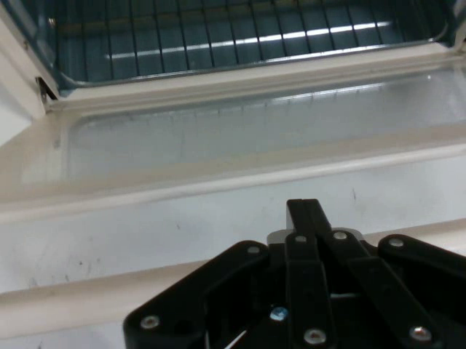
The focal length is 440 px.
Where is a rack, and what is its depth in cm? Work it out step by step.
Location: (218, 35)
Edge pixels: (57, 41), (421, 41)
Span in pixels = 421 − 57 = 364 px
Actual span ≈ 35.1 cm
Distance = focal length × actual span / span in pixels = 440 × 35.1 / 364 = 42.4 cm
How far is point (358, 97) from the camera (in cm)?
45.6
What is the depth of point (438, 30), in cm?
43.9
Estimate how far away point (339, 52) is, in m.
0.44
